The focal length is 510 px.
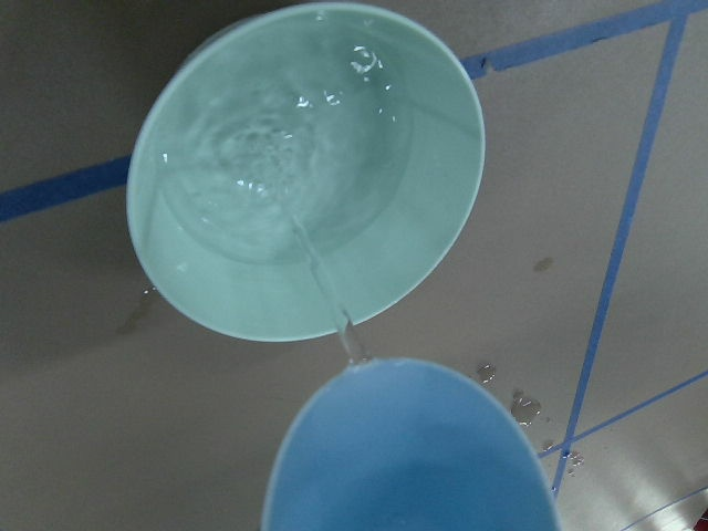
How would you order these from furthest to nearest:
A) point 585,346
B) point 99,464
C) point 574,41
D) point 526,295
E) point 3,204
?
point 585,346
point 526,295
point 99,464
point 574,41
point 3,204

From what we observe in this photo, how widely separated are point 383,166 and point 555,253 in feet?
0.475

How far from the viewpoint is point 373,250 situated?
21.3 cm

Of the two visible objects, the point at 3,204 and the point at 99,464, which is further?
the point at 99,464

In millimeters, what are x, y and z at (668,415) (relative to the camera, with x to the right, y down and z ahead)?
(331, 160, 535)

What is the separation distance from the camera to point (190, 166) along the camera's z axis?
18.2cm

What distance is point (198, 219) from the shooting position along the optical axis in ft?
0.631

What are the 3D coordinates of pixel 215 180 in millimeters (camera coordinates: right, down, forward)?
(-52, -31, 189)

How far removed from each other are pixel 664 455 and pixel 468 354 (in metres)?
0.444

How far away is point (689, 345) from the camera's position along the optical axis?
451 mm

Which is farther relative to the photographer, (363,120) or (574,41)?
(574,41)

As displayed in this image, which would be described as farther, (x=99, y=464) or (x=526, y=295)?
(x=526, y=295)

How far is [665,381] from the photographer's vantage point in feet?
1.567

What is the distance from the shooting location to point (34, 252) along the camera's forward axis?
18.5 centimetres

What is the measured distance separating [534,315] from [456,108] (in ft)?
0.654

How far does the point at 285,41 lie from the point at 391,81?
4.0cm

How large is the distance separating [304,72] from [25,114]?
89 mm

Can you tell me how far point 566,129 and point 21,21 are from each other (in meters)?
0.223

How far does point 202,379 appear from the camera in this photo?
25.3 cm

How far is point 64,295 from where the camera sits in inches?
7.83

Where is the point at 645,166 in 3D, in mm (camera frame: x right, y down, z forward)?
(163, -54, 286)

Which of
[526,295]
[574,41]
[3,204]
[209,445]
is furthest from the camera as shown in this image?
[526,295]

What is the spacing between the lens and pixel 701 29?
0.242m
